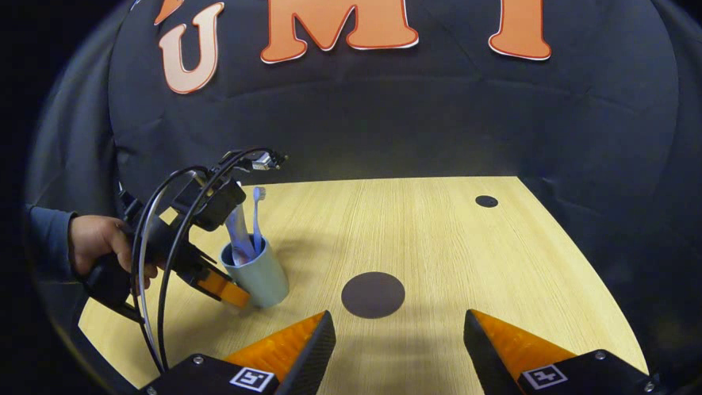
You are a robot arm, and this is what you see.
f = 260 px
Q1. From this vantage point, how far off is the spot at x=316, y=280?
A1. 15.0 inches.

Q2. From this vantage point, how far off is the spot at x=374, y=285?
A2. 13.8 inches.

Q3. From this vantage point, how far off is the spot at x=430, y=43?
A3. 17.1 inches.

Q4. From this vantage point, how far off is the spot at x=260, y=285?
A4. 12.5 inches.

